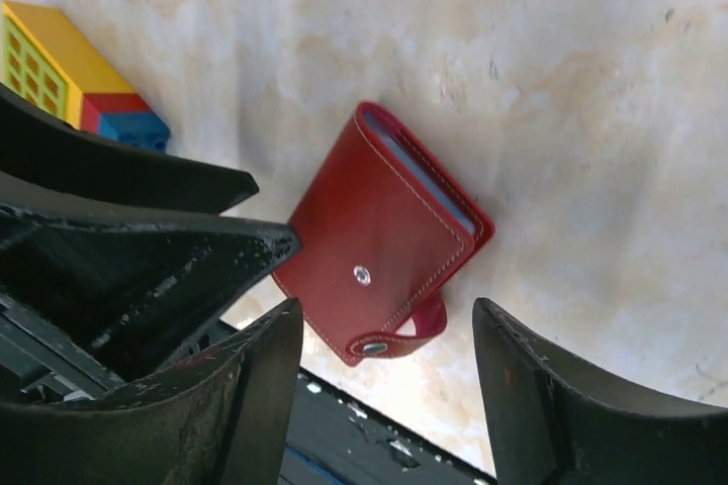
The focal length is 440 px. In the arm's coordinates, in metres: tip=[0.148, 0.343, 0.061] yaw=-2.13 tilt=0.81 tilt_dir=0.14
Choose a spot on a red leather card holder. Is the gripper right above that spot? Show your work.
Red leather card holder: at (391, 226)
Spot straight below the gripper: (422, 285)
Gap right in the picture ≈ -0.014 m
Gap up in the picture ≈ 0.022 m
Picture right, in the arm's axes = (cos(yaw), sin(yaw)) = (cos(-2.13), sin(-2.13)) = (-0.531, -0.848)
Picture up, in the arm's axes = (-sin(yaw), cos(yaw)) = (0.848, -0.531)
Move = gap right * picture right + gap up * picture up = -0.014 * (-0.531, -0.848) + 0.022 * (0.848, -0.531) = (0.026, 0.000) m
Target = tip + move = (0.148, 0.343) + (0.026, 0.000) = (0.174, 0.343) m
Distance to move = sqrt(0.026^2 + 0.000^2) = 0.026 m
Lined up (within 0.02 m)? 0.026 >= 0.02, so no
